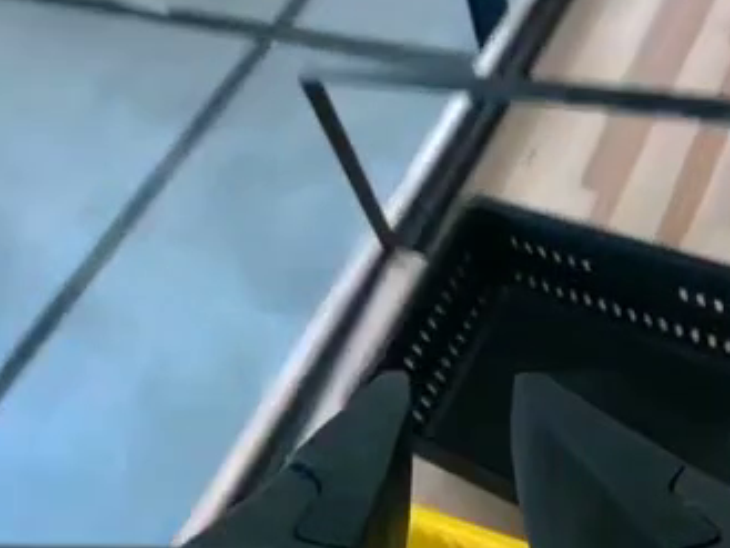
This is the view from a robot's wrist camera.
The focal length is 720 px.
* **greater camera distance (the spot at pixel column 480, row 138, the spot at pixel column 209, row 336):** the spot at pixel column 209, row 336
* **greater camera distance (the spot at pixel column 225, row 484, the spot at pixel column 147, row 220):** the spot at pixel column 147, row 220
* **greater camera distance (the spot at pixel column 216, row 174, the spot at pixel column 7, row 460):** the spot at pixel column 216, row 174
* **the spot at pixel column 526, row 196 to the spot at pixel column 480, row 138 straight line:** 0.06 metres
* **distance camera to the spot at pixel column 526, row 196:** 0.45 metres
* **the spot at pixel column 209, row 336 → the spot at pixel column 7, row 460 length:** 0.54 metres
